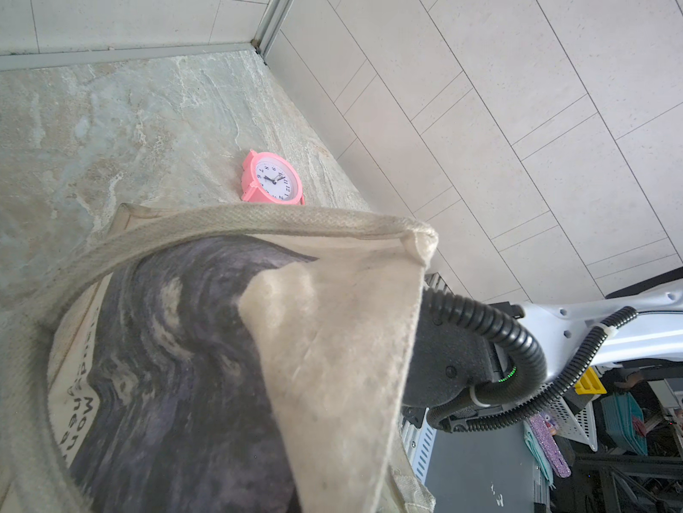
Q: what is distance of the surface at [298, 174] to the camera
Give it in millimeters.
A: The camera is 607 mm from the surface at [298, 174].
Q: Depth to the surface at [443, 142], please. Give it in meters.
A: The camera is 0.651 m from the surface at [443, 142].
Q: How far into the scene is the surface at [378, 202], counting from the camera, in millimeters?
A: That's 779 mm.
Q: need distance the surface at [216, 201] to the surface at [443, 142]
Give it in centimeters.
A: ~49.2 cm
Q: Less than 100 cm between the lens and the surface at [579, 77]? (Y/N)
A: Y.
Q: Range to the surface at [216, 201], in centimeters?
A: 45.4 cm.
